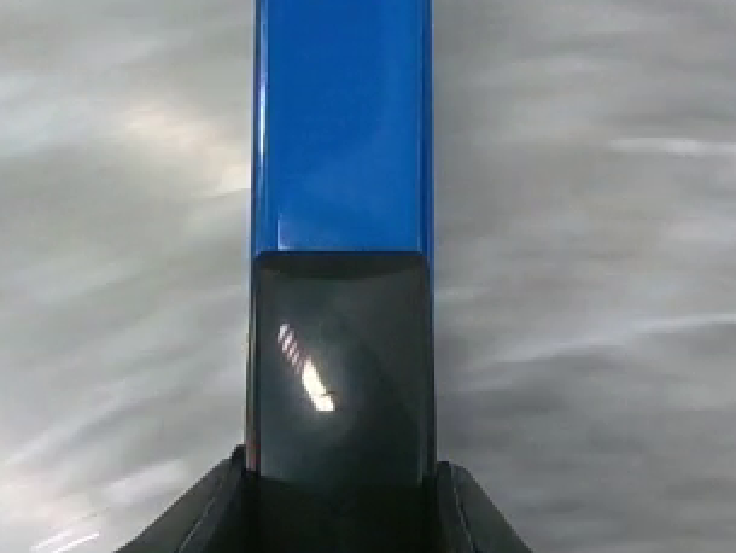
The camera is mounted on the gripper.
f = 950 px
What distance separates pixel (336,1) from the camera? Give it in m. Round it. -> approximately 0.14 m
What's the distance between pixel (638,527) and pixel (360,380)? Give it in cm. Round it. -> approximately 9 cm
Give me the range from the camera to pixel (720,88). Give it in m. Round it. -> approximately 0.19 m
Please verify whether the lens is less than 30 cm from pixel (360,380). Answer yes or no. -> yes
